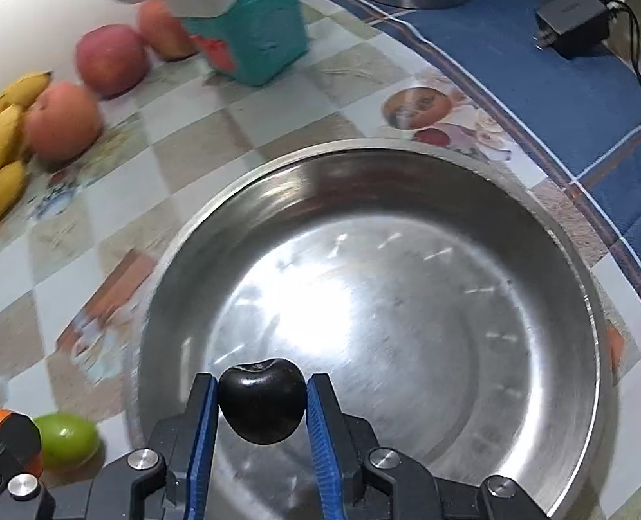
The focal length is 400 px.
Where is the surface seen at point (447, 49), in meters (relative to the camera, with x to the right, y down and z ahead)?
(0.110, -0.172, 0.280)

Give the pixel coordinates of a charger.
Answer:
(571, 20)

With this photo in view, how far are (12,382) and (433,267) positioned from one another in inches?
11.49

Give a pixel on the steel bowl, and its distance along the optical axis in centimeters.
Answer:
(549, 254), 17.2 centimeters

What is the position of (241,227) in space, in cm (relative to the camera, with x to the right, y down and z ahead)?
(-4.3, -1.8, 21.2)

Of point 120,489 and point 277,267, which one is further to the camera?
point 277,267

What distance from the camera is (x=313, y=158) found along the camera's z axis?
20.8cm

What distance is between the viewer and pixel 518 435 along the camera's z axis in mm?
160

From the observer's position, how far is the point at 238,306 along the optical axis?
21.1cm

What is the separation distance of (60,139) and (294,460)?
30.1 centimetres

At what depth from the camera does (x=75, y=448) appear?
164 millimetres

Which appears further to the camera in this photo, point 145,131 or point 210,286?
point 145,131

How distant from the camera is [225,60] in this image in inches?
10.70

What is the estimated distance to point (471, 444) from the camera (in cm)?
16.5

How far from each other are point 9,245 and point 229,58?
243mm

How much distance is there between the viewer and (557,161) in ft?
0.730

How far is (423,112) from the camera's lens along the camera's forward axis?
9.92 inches

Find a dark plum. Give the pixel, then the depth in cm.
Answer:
(260,400), 10.7 cm

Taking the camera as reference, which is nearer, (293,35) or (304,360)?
(304,360)

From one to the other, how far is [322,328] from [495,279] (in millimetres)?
96
